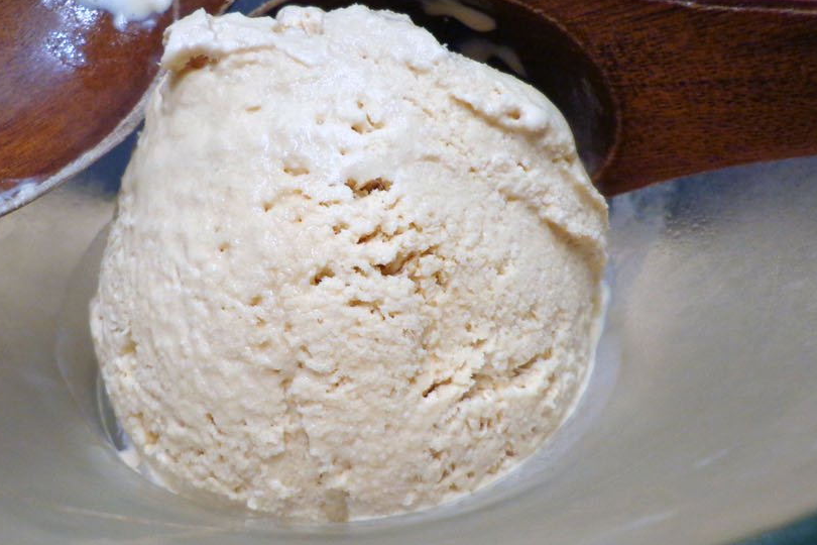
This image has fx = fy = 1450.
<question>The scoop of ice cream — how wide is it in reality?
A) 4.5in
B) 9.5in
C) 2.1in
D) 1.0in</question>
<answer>C)</answer>
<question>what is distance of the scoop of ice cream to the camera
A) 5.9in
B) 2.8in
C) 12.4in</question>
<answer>A)</answer>
